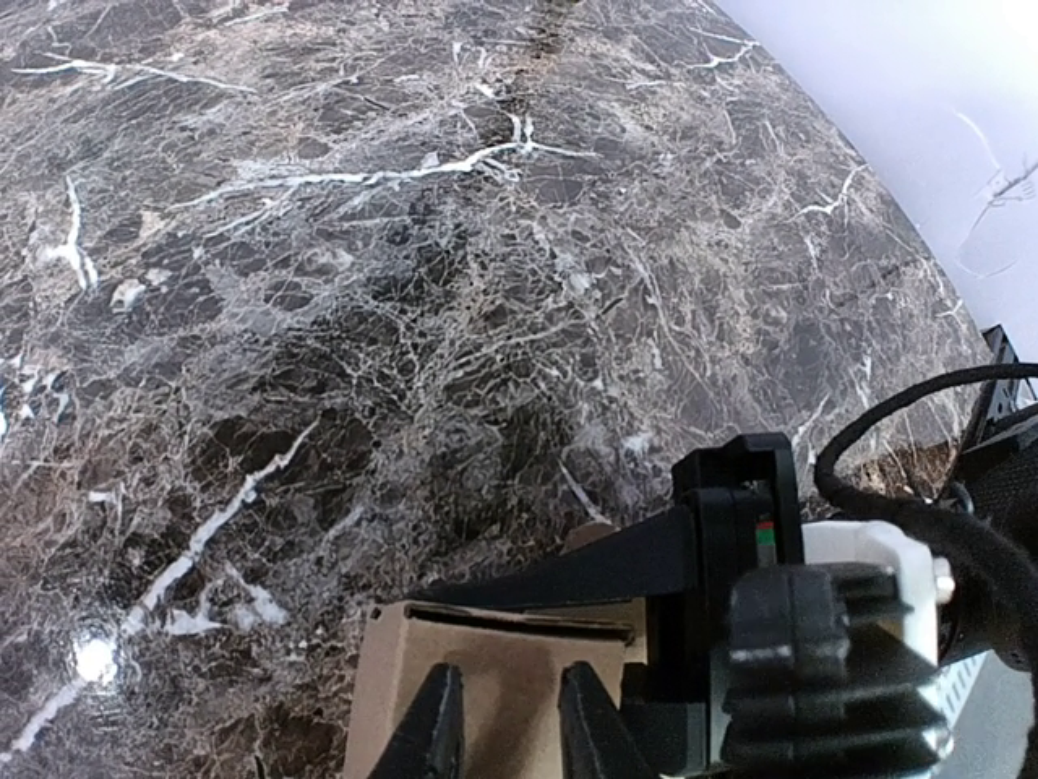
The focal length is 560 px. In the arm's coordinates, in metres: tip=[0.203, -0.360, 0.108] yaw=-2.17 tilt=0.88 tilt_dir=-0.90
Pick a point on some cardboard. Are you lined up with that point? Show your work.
Cardboard: pixel (513, 658)
Spot straight below the gripper: (503, 682)
Offset right in the picture ≈ 0.002 m
Offset up in the picture ≈ 0.005 m
Picture right, in the arm's axes = (cos(yaw), sin(yaw)) = (cos(-2.17), sin(-2.17)) = (-0.564, -0.826)
Picture up, in the arm's axes = (-sin(yaw), cos(yaw)) = (0.826, -0.564)
Move = offset right · picture right + offset up · picture up = 0.002 · (-0.564, -0.826) + 0.005 · (0.826, -0.564) = (0.003, -0.004) m
Target = tip + move = (0.203, -0.360) + (0.003, -0.004) = (0.206, -0.364) m
Length of the move = √(0.003² + (-0.004)²) = 0.005 m
Lined up (within 0.02 m)? 0.005 < 0.02, so yes
